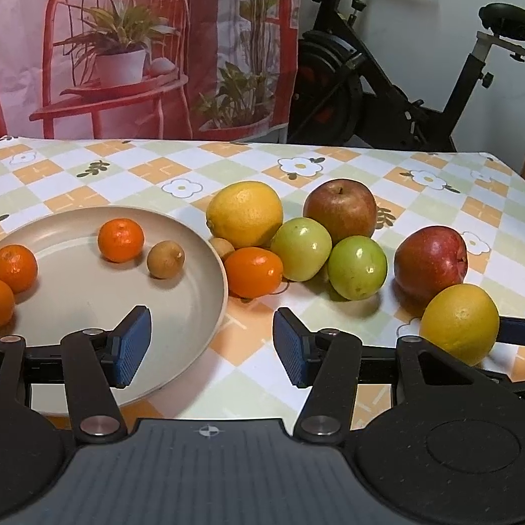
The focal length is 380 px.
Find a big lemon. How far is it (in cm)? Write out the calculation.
Pixel: (243, 214)
Edges: (206, 218), (282, 210)
Size in pixels = √((282 − 206)² + (218 − 210)²) = 76 px
Real size ≈ 6.1 cm
Depth = focal length × real size ÷ size in pixels = 380 × 6.1 ÷ 76 = 30.5 cm
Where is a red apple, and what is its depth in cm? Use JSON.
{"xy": [430, 262], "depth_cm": 22.9}
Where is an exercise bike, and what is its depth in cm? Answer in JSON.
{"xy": [330, 108], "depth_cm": 134.2}
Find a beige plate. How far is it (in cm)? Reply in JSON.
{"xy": [79, 291], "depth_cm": 26.4}
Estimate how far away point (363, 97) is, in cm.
125.3
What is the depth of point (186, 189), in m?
0.399
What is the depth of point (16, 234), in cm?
28.5
